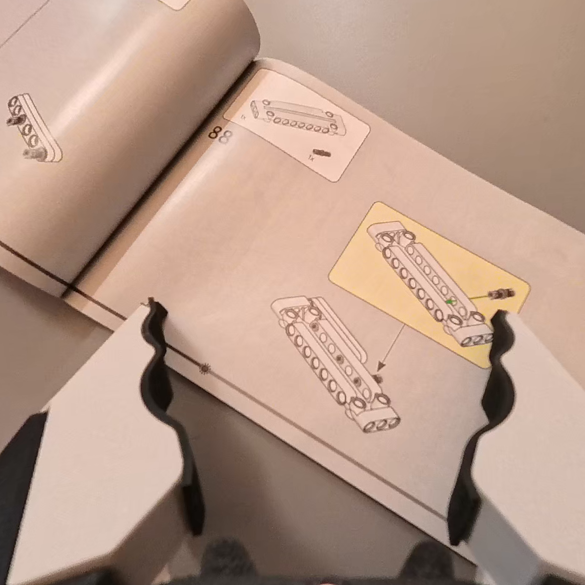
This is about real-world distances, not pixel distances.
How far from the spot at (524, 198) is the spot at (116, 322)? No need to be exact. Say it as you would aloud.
six inches
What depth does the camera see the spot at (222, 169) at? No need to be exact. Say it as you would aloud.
six inches
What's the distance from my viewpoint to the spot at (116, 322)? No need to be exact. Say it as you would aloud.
six inches
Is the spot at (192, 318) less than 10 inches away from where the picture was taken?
yes
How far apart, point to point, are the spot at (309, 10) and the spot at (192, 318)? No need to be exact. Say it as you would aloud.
six inches
